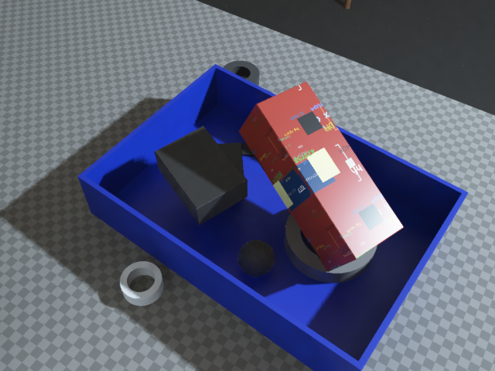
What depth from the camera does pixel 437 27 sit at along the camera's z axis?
7.979 ft

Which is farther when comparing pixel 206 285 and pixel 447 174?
pixel 447 174

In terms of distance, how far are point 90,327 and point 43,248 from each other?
0.126 meters

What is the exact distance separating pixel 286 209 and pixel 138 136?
0.698 feet

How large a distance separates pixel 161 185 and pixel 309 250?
22.1 centimetres

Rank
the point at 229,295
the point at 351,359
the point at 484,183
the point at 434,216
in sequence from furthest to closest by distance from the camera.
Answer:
the point at 484,183, the point at 434,216, the point at 229,295, the point at 351,359

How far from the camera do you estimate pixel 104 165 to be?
0.646 meters

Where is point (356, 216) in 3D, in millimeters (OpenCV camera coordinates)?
(114, 32, 557)

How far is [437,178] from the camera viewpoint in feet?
2.078

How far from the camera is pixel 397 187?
0.680 m

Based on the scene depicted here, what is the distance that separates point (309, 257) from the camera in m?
0.617

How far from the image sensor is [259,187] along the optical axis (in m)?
0.710

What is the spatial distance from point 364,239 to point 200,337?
0.209 metres

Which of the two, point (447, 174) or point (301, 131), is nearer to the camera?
point (301, 131)

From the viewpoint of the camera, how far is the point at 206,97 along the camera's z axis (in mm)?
769

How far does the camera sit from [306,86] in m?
0.595

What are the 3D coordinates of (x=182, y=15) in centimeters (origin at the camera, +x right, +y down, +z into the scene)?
(-11.8, -30.7, 95.2)
